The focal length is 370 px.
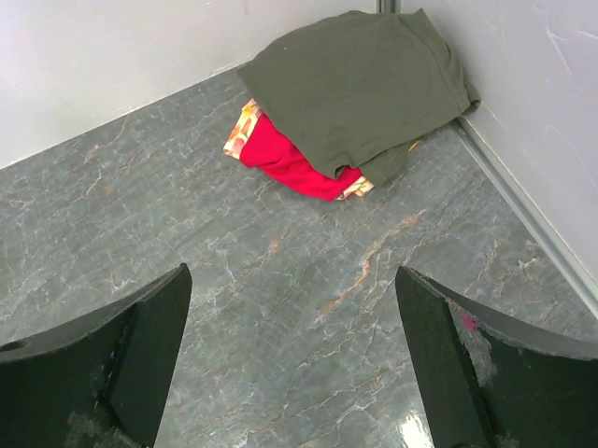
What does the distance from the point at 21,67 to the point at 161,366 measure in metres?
0.572

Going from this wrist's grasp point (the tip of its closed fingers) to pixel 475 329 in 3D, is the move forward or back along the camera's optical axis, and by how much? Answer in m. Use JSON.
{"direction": "back", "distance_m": 0.064}

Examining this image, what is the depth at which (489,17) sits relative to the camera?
390 millimetres

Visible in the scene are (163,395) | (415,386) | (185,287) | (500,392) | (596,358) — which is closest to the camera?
(596,358)

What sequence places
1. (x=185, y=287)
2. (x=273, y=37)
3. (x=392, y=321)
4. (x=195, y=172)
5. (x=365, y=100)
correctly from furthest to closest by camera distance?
1. (x=273, y=37)
2. (x=195, y=172)
3. (x=365, y=100)
4. (x=392, y=321)
5. (x=185, y=287)

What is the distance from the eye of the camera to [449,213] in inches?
16.57

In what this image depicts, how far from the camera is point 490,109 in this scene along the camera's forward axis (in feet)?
1.475

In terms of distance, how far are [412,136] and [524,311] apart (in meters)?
0.223

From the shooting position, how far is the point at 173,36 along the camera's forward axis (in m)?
0.531

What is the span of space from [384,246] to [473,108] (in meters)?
0.222

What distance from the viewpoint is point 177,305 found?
0.133 m

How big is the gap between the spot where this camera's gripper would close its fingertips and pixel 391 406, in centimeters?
26.9

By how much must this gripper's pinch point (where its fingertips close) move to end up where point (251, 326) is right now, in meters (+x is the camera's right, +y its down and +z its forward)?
(-0.049, 0.094, 0.262)

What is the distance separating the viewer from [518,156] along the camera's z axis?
0.422 m

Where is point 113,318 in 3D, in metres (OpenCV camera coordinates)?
(-0.047, 0.024, 0.092)

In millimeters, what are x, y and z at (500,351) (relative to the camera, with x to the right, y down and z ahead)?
(42, 26, 74)

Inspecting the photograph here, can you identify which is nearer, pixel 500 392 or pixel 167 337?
pixel 500 392

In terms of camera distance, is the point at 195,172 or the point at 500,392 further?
the point at 195,172

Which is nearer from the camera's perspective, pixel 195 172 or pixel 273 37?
pixel 195 172

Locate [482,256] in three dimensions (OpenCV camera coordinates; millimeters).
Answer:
(201, 34, 393)

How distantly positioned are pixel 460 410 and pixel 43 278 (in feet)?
1.842

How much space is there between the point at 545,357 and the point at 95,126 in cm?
69.1

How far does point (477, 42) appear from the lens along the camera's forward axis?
425mm

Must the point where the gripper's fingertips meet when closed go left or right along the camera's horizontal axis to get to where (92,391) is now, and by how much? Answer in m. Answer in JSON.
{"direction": "left", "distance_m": 0.043}

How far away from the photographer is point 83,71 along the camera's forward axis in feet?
1.735

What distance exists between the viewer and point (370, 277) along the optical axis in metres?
0.408

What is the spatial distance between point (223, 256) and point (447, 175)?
292 mm
